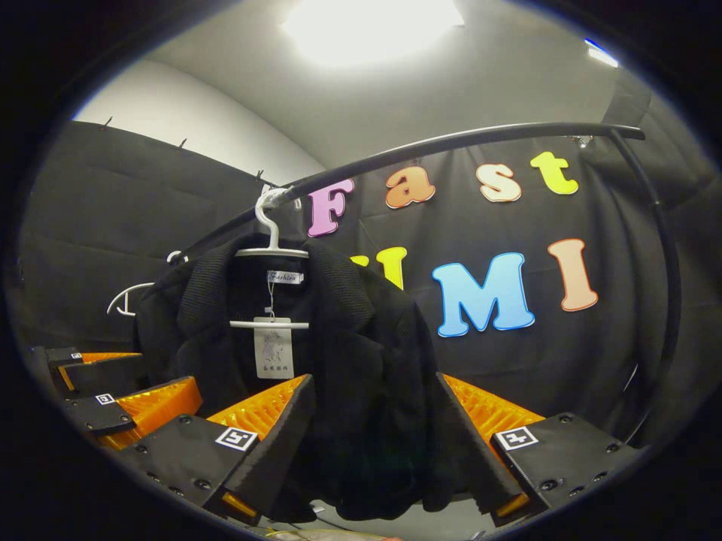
Work out how far the spot at pixel <499, 231> is from the camera's viewpoint. Answer in centimetres. Leave out the unit. 77
Which of these is closer to the viewer: the spot at pixel <511, 421> or the spot at pixel <378, 180>? spot at pixel <511, 421>
Find the real distance, not the image one, between the spot at pixel <378, 180> and the spot at pixel <212, 167>. Answer in centimetres. Leave out the unit. 91
